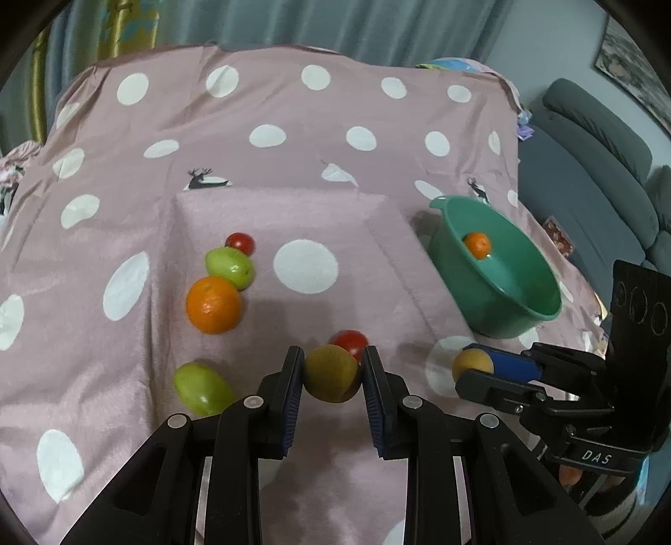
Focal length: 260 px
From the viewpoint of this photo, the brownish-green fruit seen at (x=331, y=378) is 105 mm away.
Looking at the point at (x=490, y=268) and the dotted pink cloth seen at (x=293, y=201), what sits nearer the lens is the dotted pink cloth seen at (x=293, y=201).
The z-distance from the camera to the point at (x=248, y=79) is 373 mm.
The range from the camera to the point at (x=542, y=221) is 566 mm.
